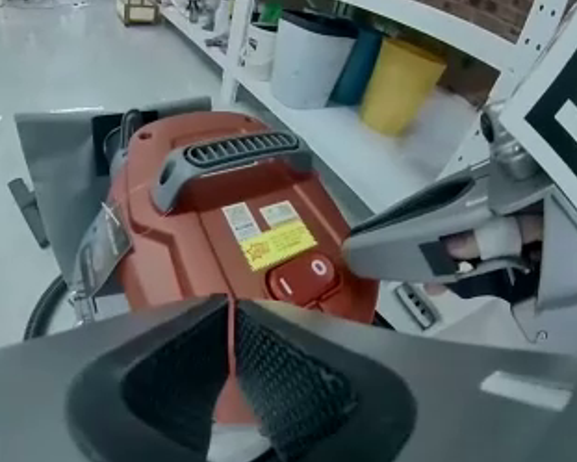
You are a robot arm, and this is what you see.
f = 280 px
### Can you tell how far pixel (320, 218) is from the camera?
24.3 cm

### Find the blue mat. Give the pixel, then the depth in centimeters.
No blue mat in view

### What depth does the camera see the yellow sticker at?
21.2 cm

